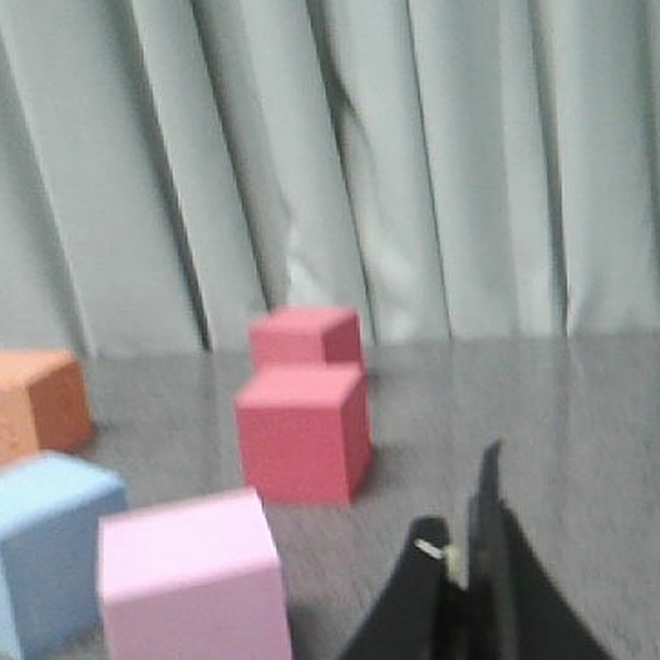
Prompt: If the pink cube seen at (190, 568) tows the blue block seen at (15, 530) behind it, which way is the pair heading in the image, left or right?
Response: right

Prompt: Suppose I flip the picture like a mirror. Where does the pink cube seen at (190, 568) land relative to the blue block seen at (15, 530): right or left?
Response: left

